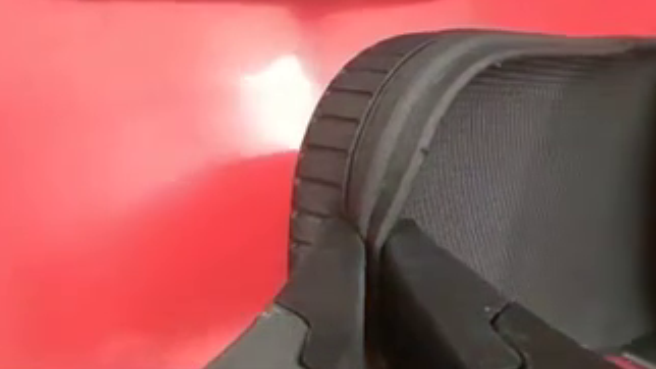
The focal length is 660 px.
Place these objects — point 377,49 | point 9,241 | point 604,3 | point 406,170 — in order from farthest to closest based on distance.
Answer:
point 604,3
point 9,241
point 377,49
point 406,170

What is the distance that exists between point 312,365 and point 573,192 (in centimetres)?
13.0

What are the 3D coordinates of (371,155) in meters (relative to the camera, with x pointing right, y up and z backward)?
(0.007, 0.005, -0.107)

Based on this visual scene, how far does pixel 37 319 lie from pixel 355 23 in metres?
0.17

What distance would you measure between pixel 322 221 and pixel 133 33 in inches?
6.59

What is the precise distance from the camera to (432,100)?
0.11 metres

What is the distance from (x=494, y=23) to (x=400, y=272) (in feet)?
0.78

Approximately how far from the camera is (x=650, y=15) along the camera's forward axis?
12.50 inches

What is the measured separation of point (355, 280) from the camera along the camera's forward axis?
8.2 centimetres

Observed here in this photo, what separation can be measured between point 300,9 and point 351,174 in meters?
0.18

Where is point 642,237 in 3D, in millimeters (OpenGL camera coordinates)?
(86, -14, -185)

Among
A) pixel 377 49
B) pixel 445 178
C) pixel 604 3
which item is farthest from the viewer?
pixel 604 3

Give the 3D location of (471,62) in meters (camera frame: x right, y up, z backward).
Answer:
(0.025, 0.022, -0.117)

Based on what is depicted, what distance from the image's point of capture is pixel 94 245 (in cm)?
24.0

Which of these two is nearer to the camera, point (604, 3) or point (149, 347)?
point (149, 347)

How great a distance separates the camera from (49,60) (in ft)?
0.79

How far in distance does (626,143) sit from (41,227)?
19.2 cm

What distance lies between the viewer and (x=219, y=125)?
0.846ft

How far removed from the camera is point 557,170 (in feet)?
0.56

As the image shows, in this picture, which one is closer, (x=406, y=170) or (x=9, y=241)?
(x=406, y=170)

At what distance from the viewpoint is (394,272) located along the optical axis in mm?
88

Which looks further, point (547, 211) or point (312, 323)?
point (547, 211)

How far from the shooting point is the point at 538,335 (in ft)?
0.23
